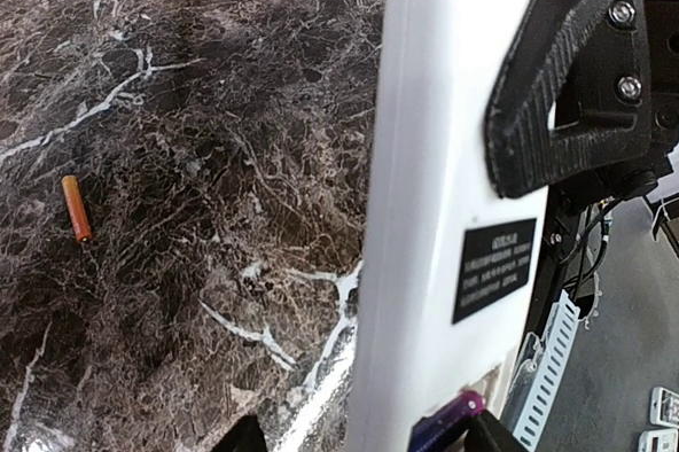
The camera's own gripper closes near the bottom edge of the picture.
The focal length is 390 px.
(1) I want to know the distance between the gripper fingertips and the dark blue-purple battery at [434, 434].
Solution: about 2.0 cm
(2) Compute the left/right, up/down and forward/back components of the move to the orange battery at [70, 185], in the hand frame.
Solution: left 18.0 cm; up 2.9 cm; forward 12.6 cm
